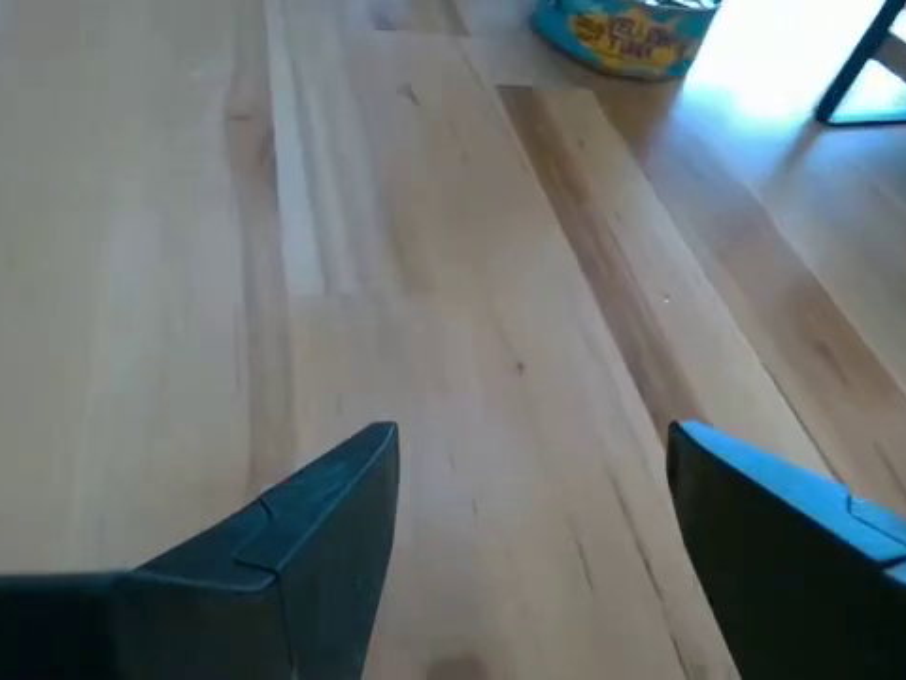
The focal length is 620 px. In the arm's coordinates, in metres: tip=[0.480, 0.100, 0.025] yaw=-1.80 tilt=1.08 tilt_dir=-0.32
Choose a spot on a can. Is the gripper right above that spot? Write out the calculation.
Can: pixel (633, 38)
Going straight down, the gripper lands at: (507, 522)
Gap right in the picture ≈ 0.058 m
Gap up in the picture ≈ 0.219 m
Picture right, in the arm's axes = (cos(yaw), sin(yaw)) = (cos(-1.80), sin(-1.80)) = (-0.227, -0.974)
Picture up, in the arm's axes = (-sin(yaw), cos(yaw)) = (0.974, -0.227)
Move = gap right × picture right + gap up × picture up = 0.058 × (-0.227, -0.974) + 0.219 × (0.974, -0.227) = (0.200, -0.106) m
Target = tip + move = (0.480, 0.100) + (0.200, -0.106) = (0.680, -0.006) m
Distance to move = √(0.200² + (-0.106)²) = 0.226 m
Lined up (within 0.02 m)? 0.226 ≥ 0.02, so no
